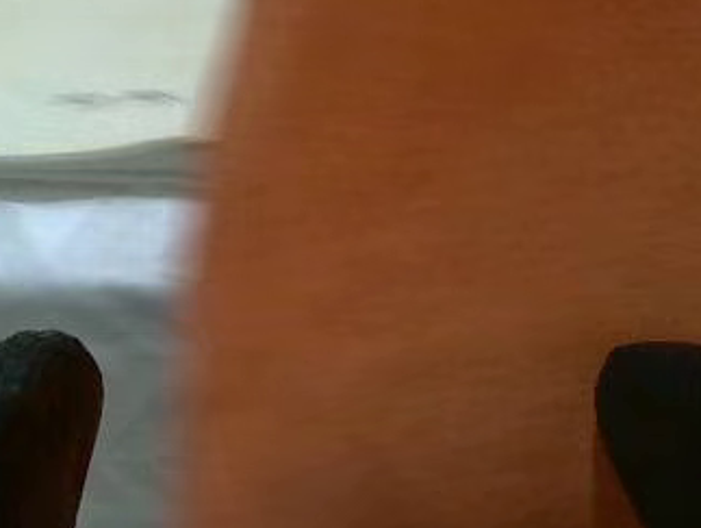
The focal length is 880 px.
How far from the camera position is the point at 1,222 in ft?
0.849

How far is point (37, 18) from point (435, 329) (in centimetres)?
27.8

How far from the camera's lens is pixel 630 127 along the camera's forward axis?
0.109 meters

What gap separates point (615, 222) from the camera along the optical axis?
10.7cm

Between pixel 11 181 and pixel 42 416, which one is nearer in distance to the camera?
pixel 42 416

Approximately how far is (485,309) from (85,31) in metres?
0.261

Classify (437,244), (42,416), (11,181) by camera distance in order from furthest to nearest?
(11,181) > (437,244) > (42,416)

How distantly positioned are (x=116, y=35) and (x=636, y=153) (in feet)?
0.831

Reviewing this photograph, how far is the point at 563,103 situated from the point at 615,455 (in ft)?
0.143

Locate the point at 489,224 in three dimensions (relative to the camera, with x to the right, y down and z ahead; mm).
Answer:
(17, -5, 112)

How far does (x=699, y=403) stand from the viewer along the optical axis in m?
0.082

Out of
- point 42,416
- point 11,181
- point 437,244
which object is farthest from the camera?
point 11,181

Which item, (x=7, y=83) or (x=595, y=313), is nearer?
(x=595, y=313)

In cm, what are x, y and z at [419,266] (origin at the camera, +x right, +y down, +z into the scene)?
(0.9, 0.0, 11.4)

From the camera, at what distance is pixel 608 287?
0.106 meters

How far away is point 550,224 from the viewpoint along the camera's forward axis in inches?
4.32

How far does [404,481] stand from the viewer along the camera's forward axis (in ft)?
0.370

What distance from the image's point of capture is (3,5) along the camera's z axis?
0.343 m

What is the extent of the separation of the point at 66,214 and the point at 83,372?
17.4 centimetres

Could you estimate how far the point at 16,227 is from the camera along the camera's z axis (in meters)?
0.258

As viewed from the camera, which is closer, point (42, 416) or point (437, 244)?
point (42, 416)

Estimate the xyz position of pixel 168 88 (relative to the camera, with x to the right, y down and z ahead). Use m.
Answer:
(-0.061, -0.058, 0.291)

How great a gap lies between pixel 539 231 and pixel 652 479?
0.033m
